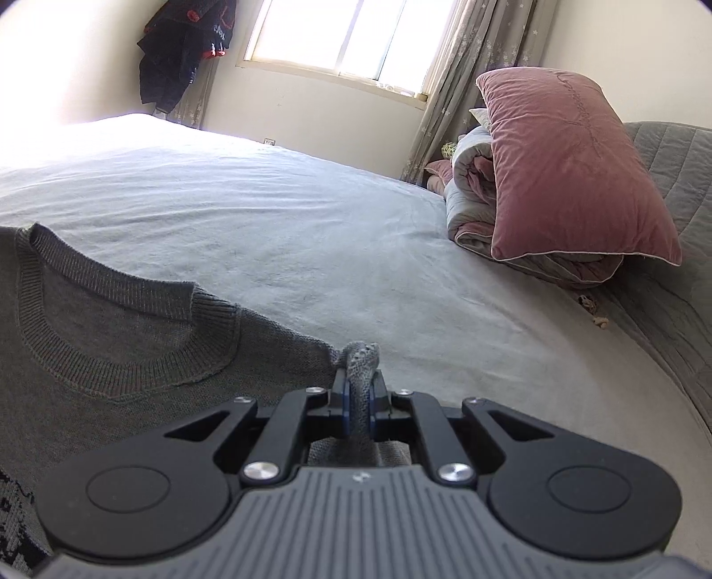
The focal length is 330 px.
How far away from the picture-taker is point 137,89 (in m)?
1.493

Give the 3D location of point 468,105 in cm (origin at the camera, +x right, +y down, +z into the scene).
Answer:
(69.8, -121.1, 177.4)

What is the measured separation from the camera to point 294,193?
67.2 cm

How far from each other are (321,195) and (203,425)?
2.315ft

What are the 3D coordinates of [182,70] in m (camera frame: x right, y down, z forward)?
(-1.115, -1.427, 1.508)

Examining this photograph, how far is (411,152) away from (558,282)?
5.027ft

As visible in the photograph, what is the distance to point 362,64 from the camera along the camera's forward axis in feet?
6.374

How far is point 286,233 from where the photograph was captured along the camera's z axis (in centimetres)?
48.3

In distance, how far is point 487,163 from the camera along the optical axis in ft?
2.170

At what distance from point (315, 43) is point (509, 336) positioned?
7.923ft

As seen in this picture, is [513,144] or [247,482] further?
[513,144]

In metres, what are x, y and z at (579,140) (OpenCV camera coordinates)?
(0.424, -0.298, 0.480)

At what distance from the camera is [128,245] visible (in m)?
0.322

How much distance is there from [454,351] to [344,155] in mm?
2041

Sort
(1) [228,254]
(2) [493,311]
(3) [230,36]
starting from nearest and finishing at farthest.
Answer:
(1) [228,254] → (2) [493,311] → (3) [230,36]

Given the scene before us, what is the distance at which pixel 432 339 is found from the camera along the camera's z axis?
0.346m

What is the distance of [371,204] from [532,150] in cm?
40.1

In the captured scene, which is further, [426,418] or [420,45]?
[420,45]

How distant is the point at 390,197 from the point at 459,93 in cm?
139.5

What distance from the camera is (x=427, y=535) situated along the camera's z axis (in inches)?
1.63

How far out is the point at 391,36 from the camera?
1.815 m

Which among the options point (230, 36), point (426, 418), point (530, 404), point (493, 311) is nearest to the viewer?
point (426, 418)

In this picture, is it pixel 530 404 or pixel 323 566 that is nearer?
pixel 323 566
